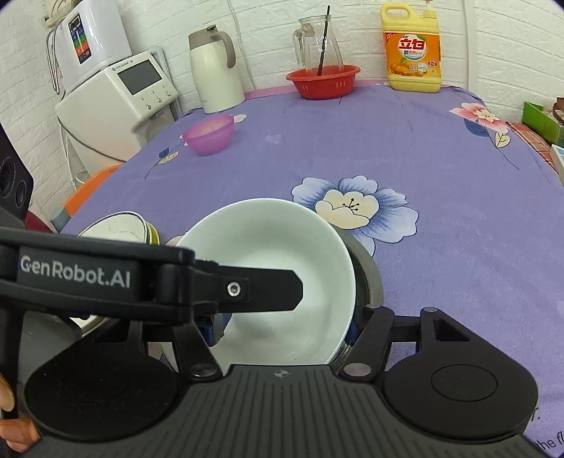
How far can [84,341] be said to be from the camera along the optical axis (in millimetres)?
56

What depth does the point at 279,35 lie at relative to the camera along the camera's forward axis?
23.45 inches

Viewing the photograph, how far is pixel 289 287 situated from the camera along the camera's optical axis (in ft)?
0.35

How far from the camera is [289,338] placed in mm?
129

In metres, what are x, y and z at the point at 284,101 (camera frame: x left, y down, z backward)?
(-0.006, -0.317, -0.599)

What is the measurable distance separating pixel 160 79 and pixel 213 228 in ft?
2.71

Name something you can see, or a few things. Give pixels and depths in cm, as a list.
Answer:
- purple floral tablecloth (441,148): 30.8 cm

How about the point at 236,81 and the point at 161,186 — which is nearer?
the point at 161,186

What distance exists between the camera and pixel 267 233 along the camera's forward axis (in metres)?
0.15

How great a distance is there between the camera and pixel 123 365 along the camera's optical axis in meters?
0.05

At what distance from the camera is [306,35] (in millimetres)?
473

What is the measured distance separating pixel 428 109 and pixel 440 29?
1.097 ft

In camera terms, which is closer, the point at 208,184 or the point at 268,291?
the point at 268,291

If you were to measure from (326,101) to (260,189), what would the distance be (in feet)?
1.12

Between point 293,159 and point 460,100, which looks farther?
point 460,100

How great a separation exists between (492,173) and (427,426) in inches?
13.28

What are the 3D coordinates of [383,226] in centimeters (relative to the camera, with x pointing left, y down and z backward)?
(-9.3, -0.2, -23.1)

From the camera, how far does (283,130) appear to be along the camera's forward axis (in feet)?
1.46
